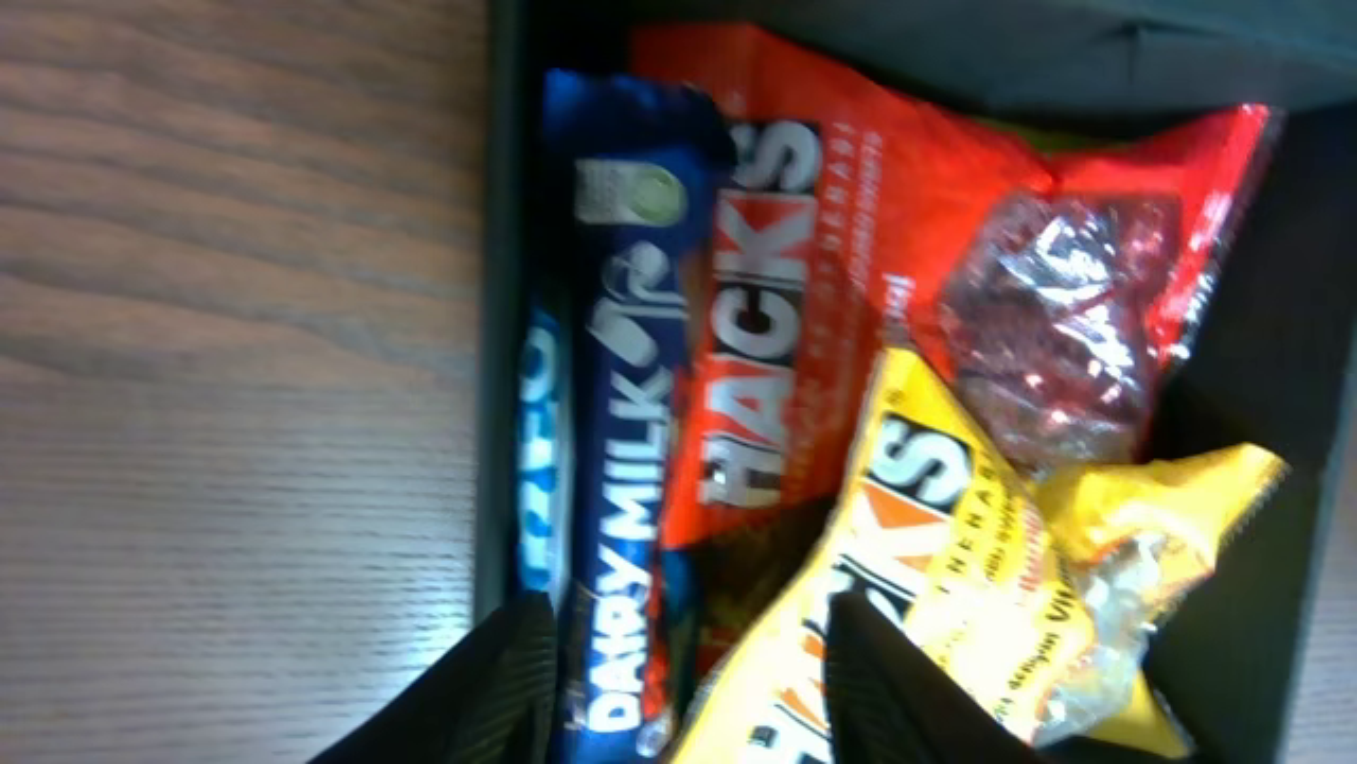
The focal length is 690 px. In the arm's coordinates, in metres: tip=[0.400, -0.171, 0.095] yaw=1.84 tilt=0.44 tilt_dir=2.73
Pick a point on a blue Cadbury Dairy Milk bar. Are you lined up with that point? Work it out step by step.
Blue Cadbury Dairy Milk bar: at (639, 145)
Going straight down, the gripper lands at: (629, 548)
Gap right in the image ~ 0.001 m
Gap up in the image ~ 0.071 m
Image right, in the arm's axes = (cos(yaw), sin(yaw)) = (cos(1.84), sin(1.84)) = (-0.266, 0.964)
Image up, in the arm's axes = (-sin(yaw), cos(yaw)) = (-0.964, -0.266)
Move = gap right * image right + gap up * image up = 0.001 * (-0.266, 0.964) + 0.071 * (-0.964, -0.266) = (-0.069, -0.018) m
Goal = tip + move = (0.400, -0.171) + (-0.069, -0.018) = (0.331, -0.189) m
Distance to move = sqrt((-0.069)**2 + (-0.018)**2) = 0.071 m
Lined up (within 0.02 m)? 0.071 >= 0.02, so no
